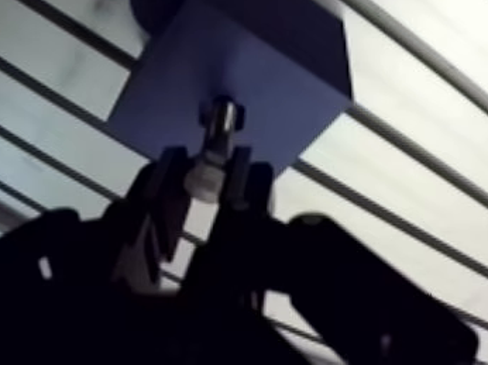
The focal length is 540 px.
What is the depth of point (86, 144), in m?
0.312
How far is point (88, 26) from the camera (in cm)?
26.5
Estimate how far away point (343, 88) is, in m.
0.211
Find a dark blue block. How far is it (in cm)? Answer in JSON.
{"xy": [250, 44], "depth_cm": 19.4}
